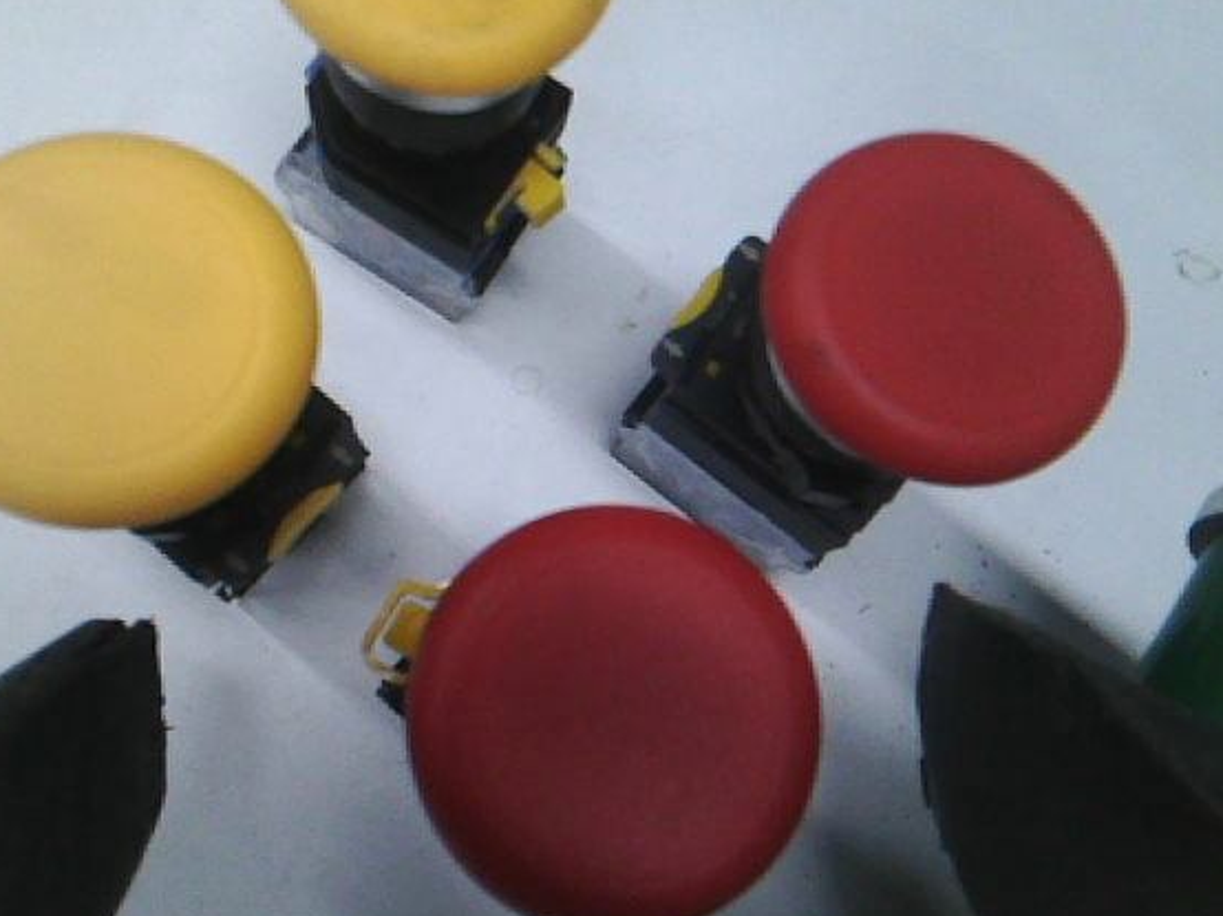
The breadth of the red button seen at (614, 694) is about 37mm.
Relative to the camera, the red button seen at (614, 694) sits at a depth of 96mm.
